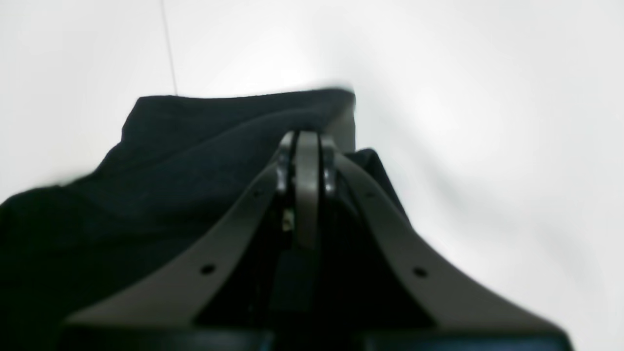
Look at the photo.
Along the camera's viewing axis, the point at (219,245) is 2.6 inches out.
The direct distance between the point at (219,245) and the point at (418,256) works out to 1.9 inches.
The 3D distance between the point at (200,260) and the point at (317,82) comes to 6.5 inches.
